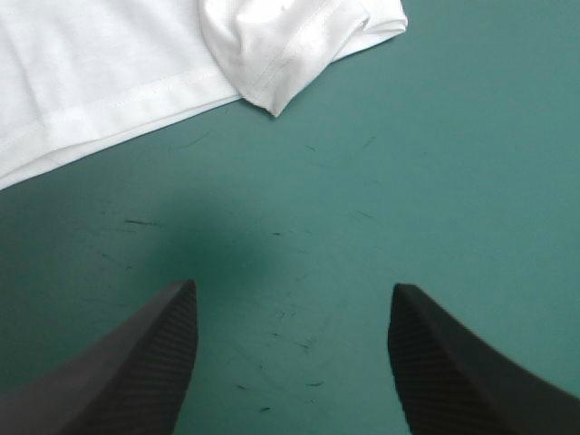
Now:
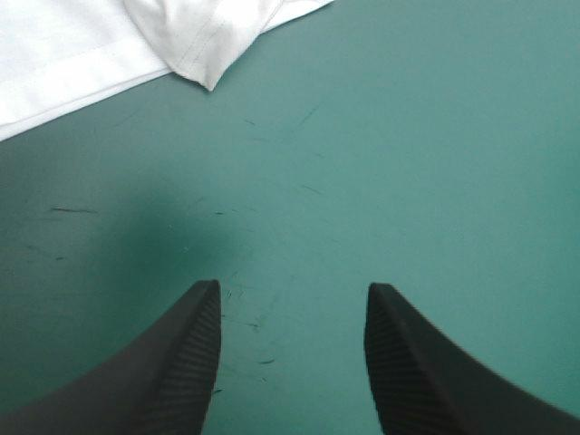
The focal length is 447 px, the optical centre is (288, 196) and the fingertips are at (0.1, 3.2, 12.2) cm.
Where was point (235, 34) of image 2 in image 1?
[304, 65]
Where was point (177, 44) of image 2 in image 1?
[249, 73]
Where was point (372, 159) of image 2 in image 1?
[428, 189]
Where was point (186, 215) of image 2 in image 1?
[245, 233]
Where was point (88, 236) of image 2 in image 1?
[155, 247]
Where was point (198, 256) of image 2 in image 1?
[254, 274]
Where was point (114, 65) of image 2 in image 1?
[190, 90]
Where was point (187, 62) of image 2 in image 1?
[256, 90]
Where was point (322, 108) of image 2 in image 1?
[381, 137]
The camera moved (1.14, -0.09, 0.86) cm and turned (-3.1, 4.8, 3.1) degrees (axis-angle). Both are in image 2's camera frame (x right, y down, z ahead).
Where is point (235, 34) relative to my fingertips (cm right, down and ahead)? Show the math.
In image 1: (304, 65)
Lens distortion: small
With the camera's turn undone = (304, 65) rotated by (3.1, -4.8, -3.1) degrees = (259, 38)
Parallax in x = 259 - 235 = 24 px
Pixels from centre = 259 - 288 = -29 px
Depth = (focal length · move right - pixels from centre · move ahead) / parallax = (447 · 1.14 - (-29) · 0.86) / 24 = (509.58 - (-24.94)) / 24 = 534.52 / 24 = 22.3 cm
Right of the camera = (x - centre x) · depth / focal length = (235 - 288) · 22.3 / 447 = -2.6 cm
Down from the camera = (y - centre y) · depth / focal length = (34 - 196) · 22.3 / 447 = -8.1 cm
Offset = (right, down, depth) - fingertips = (-2.6, -8.1, 22.3) - (0.1, 3.2, 12.2) = (-2.7, -11.3, 10.1) cm
Between the fingers? no
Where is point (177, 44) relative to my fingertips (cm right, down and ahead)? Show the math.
In image 1: (249, 73)
Lens distortion: small
With the camera's turn undone = (249, 73) rotated by (3.1, -4.8, -3.1) degrees = (202, 48)
Parallax in x = 202 - 177 = 25 px
Pixels from centre = 202 - 288 = -86 px
Depth = (focal length · move right - pixels from centre · move ahead) / parallax = (447 · 1.14 - (-86) · 0.86) / 25 = (509.58 - (-73.96)) / 25 = 583.54 / 25 = 23.3 cm
Right of the camera = (x - centre x) · depth / focal length = (177 - 288) · 23.3 / 447 = -5.8 cm
Down from the camera = (y - centre y) · depth / focal length = (44 - 196) · 23.3 / 447 = -7.9 cm
Offset = (right, down, depth) - fingertips = (-5.8, -7.9, 23.3) - (0.1, 3.2, 12.2) = (-5.9, -11.1, 11.1) cm
Between the fingers? no
